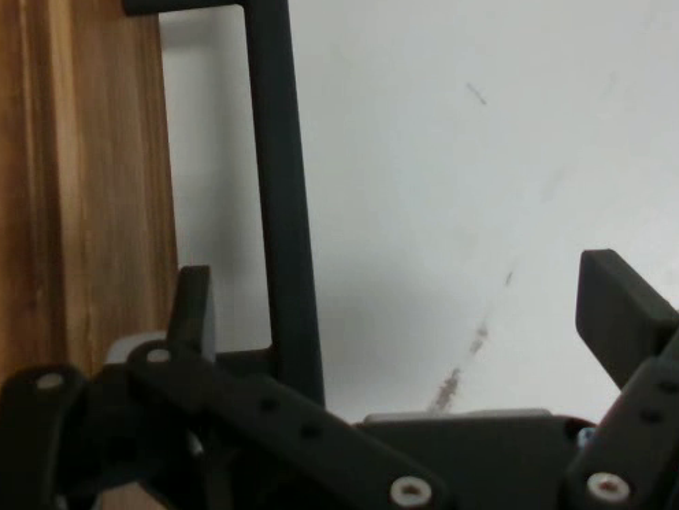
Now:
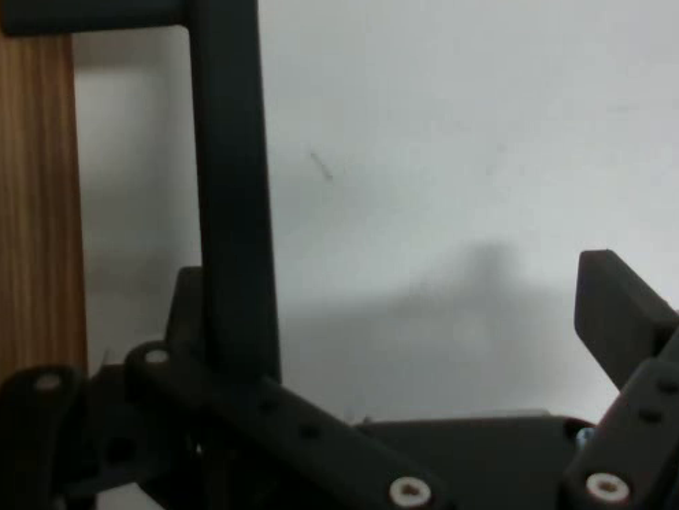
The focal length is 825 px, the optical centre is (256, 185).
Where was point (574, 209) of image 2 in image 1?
[669, 120]
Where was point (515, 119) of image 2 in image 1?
[621, 57]
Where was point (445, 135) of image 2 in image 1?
[569, 70]
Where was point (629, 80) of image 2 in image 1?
out of view
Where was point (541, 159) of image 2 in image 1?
[642, 85]
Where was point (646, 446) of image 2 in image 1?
on the gripper
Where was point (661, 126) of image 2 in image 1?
out of view
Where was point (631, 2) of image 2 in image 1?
out of view
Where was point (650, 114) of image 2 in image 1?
out of view
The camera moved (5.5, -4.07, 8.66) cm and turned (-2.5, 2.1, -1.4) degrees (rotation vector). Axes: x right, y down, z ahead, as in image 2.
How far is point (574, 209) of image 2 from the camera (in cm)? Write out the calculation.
Same point in image 1: (669, 120)
Lens distortion: small
Corrected for the turn = (669, 120) rotated by (2.5, -2.1, 1.4) degrees = (635, 95)
Parallax in y = 95 − 209 = -114 px
Pixels from centre = 95 − 185 = -90 px
Depth = (focal length × move down − pixels from centre × move ahead) ÷ parallax = (825 × (-4.07) − (-90) × 8.66) ÷ (-114) = (-3357.75 − (-779.4)) ÷ (-114) = -2578.35 ÷ (-114) = 22.6 cm
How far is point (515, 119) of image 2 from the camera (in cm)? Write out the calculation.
Same point in image 1: (621, 57)
Lens distortion: small
Corrected for the turn = (621, 57) rotated by (2.5, -2.1, 1.4) degrees = (591, 31)
Parallax in y = 31 − 119 = -88 px
Pixels from centre = 31 − 185 = -154 px
Depth = (focal length × move down − pixels from centre × move ahead) ÷ parallax = (825 × (-4.07) − (-154) × 8.66) ÷ (-88) = (-3357.75 − (-1333.64)) ÷ (-88) = -2024.11 ÷ (-88) = 23.0 cm
